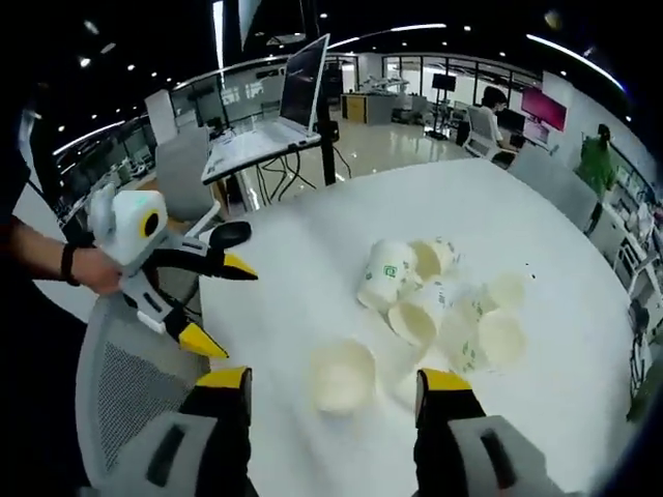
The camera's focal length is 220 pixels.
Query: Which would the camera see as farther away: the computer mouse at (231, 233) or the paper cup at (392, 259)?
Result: the computer mouse
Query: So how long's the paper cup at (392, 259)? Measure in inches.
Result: 3.8 in
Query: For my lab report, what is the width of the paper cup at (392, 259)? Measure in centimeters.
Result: 5.6 cm
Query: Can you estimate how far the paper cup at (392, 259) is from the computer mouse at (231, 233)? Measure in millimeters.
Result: 325 mm
